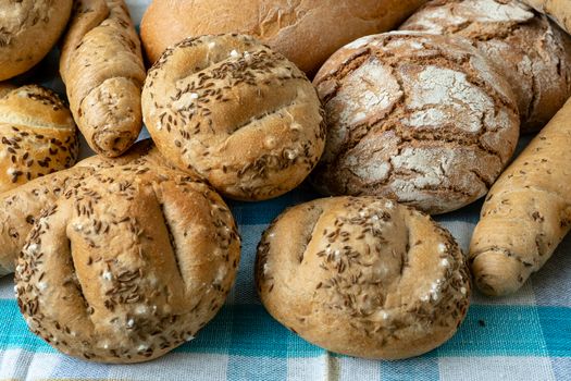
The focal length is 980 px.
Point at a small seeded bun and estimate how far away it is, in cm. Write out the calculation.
Location: (128, 265)
Edge pixels: (24, 315), (231, 217)
Size in pixels = sqrt((231 - 24)**2 + (315 - 217)**2) = 229 px
Real size ~ 10.0 cm
Depth = focal length * real size / size in pixels = 980 * 10.0 / 229 = 42.8 cm
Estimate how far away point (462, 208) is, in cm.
52.7
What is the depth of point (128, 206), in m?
0.428
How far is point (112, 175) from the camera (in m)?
0.447
